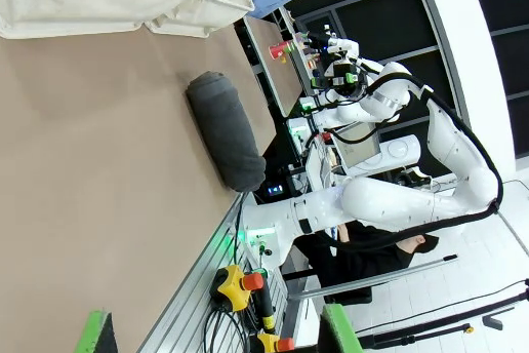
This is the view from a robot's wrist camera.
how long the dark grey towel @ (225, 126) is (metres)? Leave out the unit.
0.212

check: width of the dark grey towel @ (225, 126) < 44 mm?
no

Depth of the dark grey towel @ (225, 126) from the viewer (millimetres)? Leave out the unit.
586

